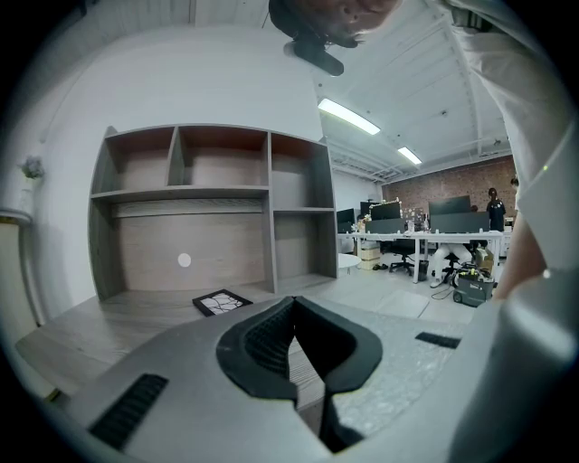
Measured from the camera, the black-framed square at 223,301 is 0.33 metres away.
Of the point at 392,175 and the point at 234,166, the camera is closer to the point at 234,166.
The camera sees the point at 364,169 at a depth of 4.25 metres.
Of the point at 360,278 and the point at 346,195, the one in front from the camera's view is the point at 360,278.
